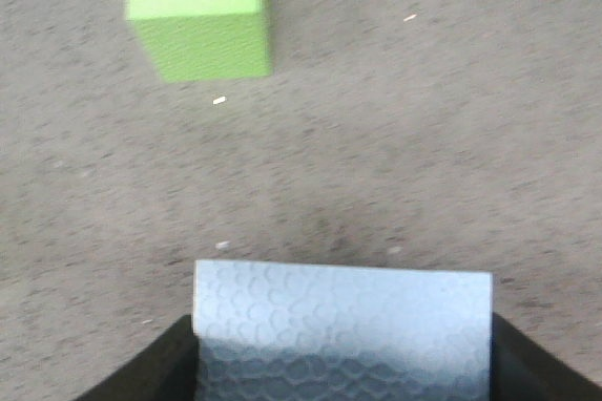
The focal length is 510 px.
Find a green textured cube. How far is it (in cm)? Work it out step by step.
Pixel: (194, 39)
Opposite edges: (142, 40), (268, 40)
Span in pixels = 268 - 142 = 126 px
True span: about 6.2 cm
Depth = focal length * true span / span in pixels = 510 * 6.2 / 126 = 25.1 cm
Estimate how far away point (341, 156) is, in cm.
29.6
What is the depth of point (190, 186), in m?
0.29
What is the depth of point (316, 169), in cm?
29.3
